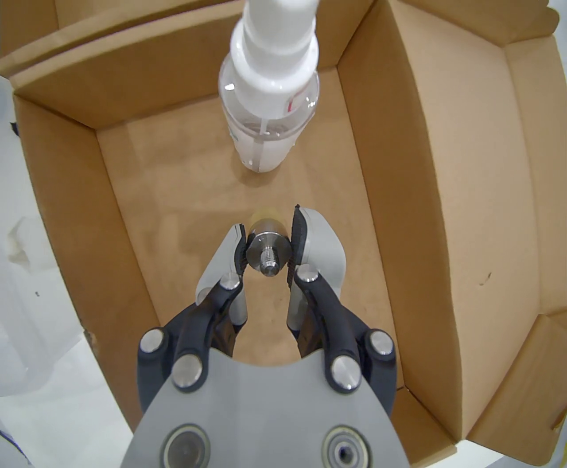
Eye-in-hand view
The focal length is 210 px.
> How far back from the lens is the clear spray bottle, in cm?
6.2 centimeters
